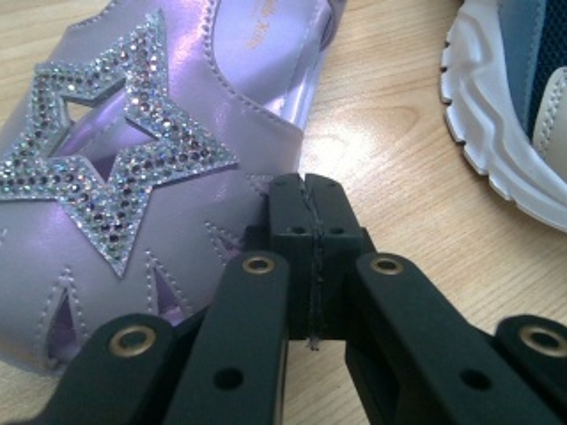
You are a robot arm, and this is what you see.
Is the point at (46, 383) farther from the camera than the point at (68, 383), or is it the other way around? The point at (46, 383)
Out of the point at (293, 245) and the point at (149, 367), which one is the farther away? The point at (293, 245)
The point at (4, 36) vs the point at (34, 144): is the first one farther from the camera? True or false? True
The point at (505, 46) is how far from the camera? 13.8 cm
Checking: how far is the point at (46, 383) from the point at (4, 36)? 11.6 cm
